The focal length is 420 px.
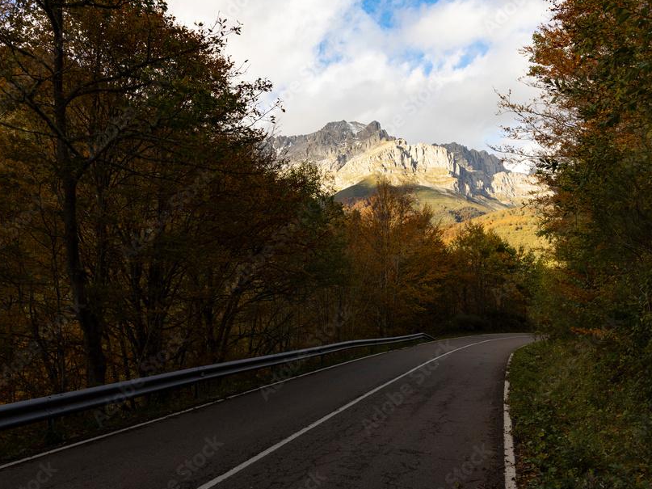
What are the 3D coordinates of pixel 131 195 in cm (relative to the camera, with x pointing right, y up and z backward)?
(-449, 114, -1002)

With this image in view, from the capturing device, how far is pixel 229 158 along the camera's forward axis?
1163 centimetres

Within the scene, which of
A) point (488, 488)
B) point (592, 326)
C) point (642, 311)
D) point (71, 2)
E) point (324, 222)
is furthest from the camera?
point (324, 222)

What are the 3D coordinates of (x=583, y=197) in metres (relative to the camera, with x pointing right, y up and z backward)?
(4.82, 0.87, -7.68)

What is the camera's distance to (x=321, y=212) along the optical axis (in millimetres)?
20133

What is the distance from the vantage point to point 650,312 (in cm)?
615

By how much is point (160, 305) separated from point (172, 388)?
3583 millimetres

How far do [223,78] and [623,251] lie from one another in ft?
33.5

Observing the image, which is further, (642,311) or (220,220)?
(220,220)

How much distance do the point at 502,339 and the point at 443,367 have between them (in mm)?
20655

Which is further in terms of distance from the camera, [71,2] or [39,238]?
[39,238]

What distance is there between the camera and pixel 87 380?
9739mm

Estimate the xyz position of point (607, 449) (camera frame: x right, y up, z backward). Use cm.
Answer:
(405, -296, -588)

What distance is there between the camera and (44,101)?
9.35 meters

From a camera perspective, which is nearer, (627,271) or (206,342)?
(627,271)

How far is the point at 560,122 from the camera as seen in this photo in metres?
11.1

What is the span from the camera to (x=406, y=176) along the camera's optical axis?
36.1 m

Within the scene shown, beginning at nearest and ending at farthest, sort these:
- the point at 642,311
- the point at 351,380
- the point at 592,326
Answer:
1. the point at 642,311
2. the point at 592,326
3. the point at 351,380

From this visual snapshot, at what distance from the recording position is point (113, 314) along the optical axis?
1011cm

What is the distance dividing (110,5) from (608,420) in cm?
1206

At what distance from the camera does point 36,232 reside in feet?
36.6

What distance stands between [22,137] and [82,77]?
6.26 ft

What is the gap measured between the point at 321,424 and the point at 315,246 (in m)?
7.66
